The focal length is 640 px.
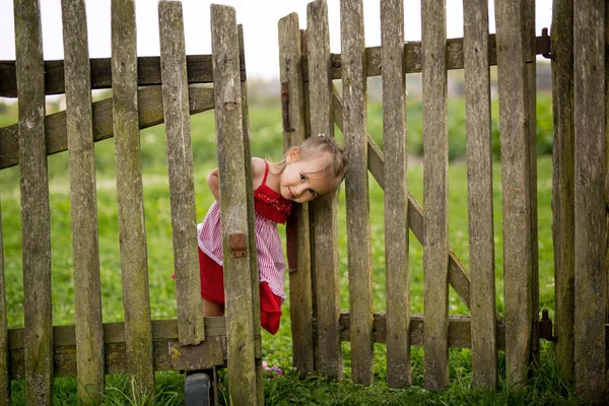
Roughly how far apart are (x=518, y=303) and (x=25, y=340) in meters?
2.56

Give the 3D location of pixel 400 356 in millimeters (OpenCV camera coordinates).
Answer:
(559, 895, 3738)

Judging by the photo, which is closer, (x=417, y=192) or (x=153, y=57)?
(x=153, y=57)

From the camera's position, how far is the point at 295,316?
403 cm

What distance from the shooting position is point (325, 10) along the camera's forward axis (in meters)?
3.67

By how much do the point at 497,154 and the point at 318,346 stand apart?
353 inches

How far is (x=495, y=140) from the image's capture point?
12359 millimetres

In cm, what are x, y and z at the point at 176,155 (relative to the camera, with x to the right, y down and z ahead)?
(-63, -23, 315)

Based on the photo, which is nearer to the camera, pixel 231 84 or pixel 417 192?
pixel 231 84

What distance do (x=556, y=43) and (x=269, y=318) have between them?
84.0 inches

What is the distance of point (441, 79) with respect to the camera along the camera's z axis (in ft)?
11.2

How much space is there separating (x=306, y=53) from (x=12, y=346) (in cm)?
229

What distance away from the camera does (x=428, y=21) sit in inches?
134

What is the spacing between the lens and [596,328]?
3.29 m

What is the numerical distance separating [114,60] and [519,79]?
203 centimetres

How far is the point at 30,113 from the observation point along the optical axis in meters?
3.11

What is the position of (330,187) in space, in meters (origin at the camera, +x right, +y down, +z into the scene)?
(0.15, -0.09, 3.62)

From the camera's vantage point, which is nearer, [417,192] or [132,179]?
[132,179]

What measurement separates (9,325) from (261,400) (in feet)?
8.98

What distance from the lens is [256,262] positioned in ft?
10.9

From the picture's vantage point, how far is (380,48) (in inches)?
140
